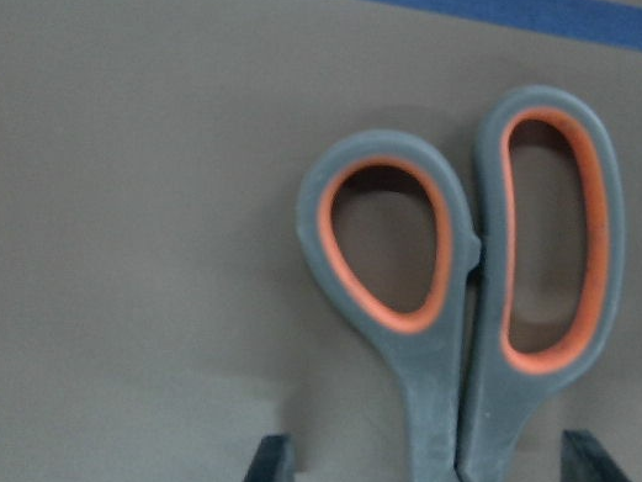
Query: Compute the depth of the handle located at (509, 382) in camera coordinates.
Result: Roughly 14.8 centimetres.
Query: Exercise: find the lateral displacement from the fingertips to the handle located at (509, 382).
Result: 2.1 centimetres to the right.
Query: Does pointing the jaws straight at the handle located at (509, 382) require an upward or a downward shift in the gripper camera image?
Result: Up.
